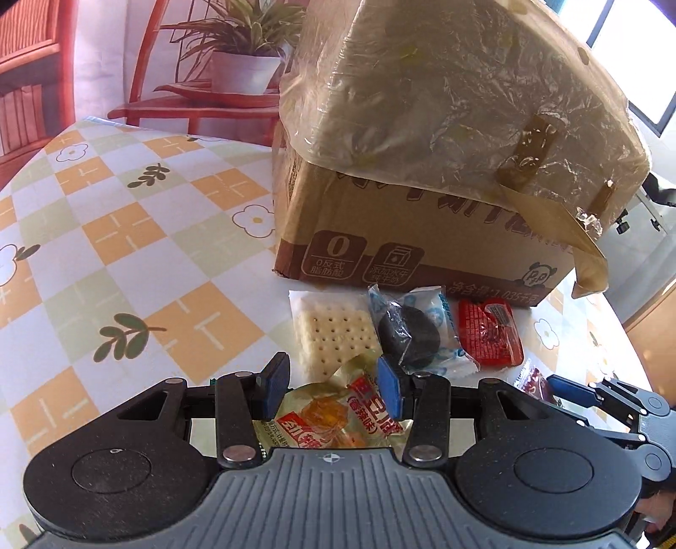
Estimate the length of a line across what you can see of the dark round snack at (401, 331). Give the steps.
Actual span ≈ 4.4 cm
Opposite edges: (381, 319), (436, 354)
Span in pixels = √((436 − 381)² + (354 − 319)²) = 65 px
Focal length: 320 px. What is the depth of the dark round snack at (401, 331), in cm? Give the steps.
Distance from the camera = focal length × actual span ÷ span in pixels = 320 × 4.4 ÷ 65 = 21.7 cm
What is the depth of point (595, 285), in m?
0.171
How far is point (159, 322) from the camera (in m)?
0.172
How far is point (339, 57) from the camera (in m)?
0.115
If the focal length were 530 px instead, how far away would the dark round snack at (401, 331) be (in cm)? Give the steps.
Distance from the camera = focal length × actual span ÷ span in pixels = 530 × 4.4 ÷ 65 = 35.9 cm
